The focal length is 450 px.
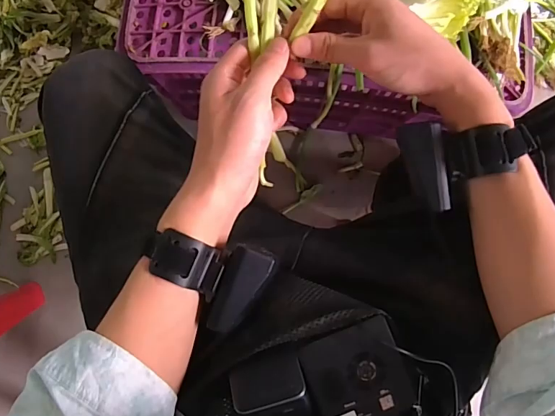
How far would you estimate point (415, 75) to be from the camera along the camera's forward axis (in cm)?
30.4

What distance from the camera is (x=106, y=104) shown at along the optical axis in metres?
0.417

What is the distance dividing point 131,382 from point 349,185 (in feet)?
2.382

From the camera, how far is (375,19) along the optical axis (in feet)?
1.020

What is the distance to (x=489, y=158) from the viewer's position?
0.968 ft

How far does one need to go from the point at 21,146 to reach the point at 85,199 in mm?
737

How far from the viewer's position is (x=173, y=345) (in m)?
0.320

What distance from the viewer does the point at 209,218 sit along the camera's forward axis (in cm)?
32.1

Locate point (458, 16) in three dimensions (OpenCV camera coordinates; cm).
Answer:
(22.5, -25.3, 49.3)

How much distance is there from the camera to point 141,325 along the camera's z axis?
30.5cm

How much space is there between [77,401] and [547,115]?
480mm

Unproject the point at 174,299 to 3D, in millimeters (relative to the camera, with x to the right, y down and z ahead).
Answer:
(-77, 67, 320)

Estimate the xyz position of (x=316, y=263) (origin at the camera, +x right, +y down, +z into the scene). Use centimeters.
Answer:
(3.4, 4.8, 38.2)

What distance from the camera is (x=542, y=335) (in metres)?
0.274

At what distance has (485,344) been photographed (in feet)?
1.088
